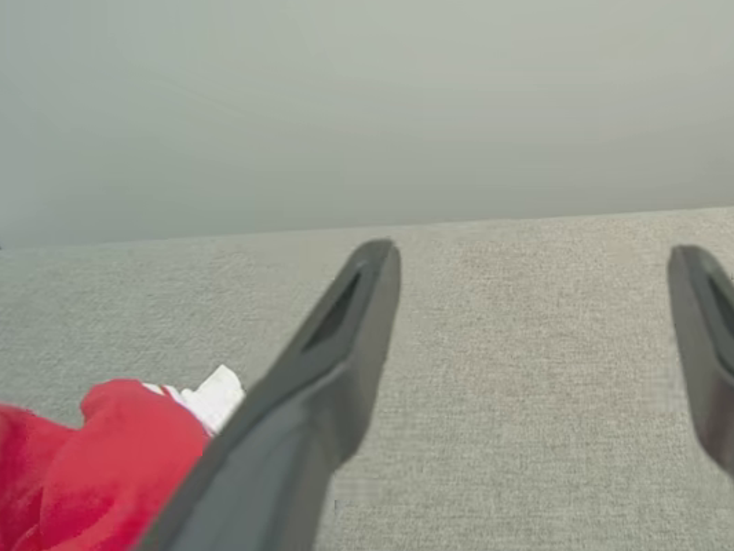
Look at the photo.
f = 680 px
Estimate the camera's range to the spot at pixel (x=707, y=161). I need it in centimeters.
58.9 cm
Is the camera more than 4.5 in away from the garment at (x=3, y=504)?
Yes
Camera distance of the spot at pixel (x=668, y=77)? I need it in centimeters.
55.3 cm
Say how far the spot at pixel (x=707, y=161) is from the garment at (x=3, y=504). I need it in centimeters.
58.3 cm
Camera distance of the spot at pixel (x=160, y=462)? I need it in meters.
0.255 m
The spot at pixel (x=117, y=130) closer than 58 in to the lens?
Yes
